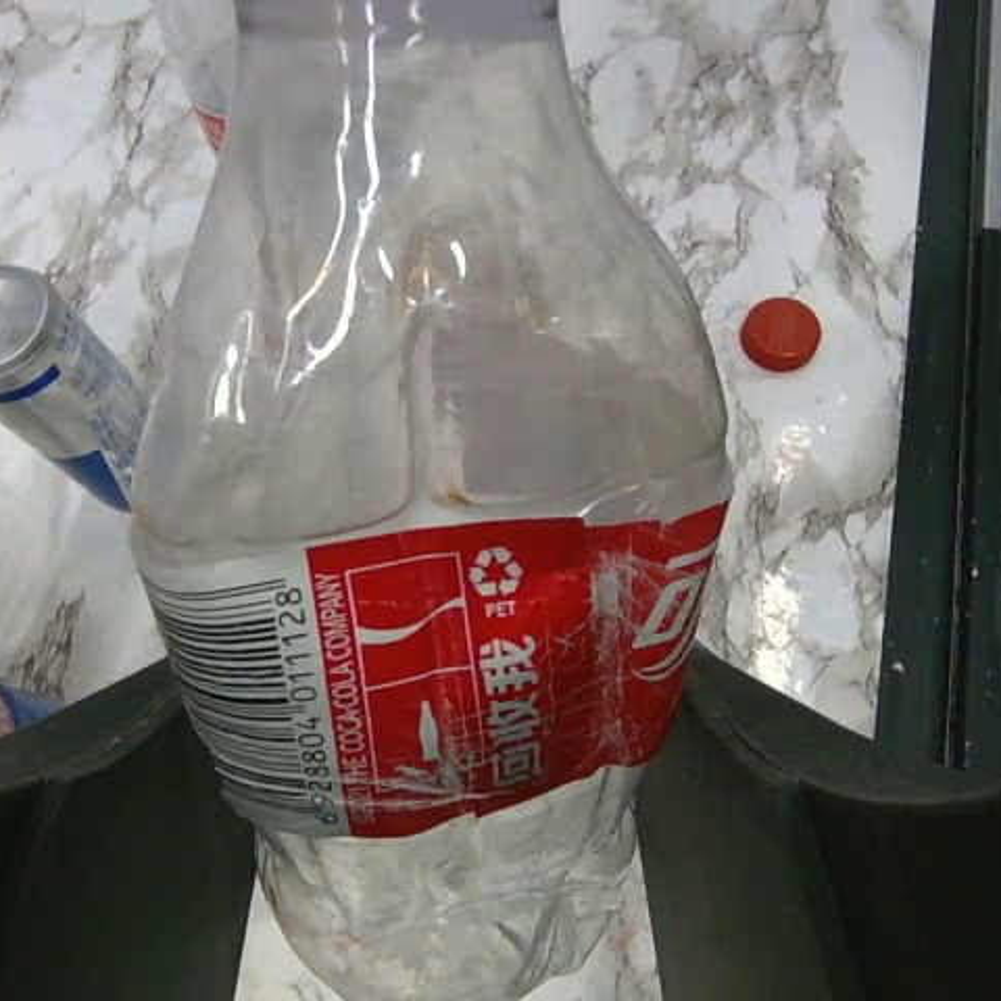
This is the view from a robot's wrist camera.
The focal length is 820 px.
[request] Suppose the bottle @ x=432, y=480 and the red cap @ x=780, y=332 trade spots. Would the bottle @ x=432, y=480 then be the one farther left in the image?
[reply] no
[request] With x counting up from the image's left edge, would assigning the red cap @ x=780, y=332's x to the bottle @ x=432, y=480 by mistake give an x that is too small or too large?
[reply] too large
